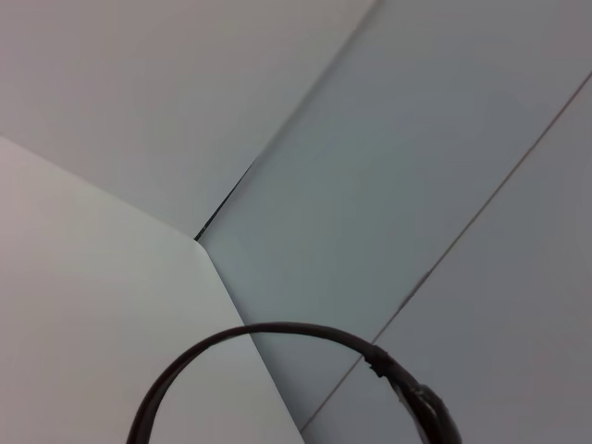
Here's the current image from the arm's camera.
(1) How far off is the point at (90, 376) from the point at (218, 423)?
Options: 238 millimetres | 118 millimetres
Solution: 118 millimetres
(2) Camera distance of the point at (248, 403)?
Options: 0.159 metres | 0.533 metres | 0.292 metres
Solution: 0.533 metres
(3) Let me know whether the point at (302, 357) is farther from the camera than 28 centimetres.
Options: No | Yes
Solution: Yes
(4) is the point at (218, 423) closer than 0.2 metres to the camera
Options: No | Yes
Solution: No
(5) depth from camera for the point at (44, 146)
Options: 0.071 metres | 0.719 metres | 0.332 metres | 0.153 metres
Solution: 0.719 metres
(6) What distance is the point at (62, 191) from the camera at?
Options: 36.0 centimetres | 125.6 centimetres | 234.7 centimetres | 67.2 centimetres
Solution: 67.2 centimetres
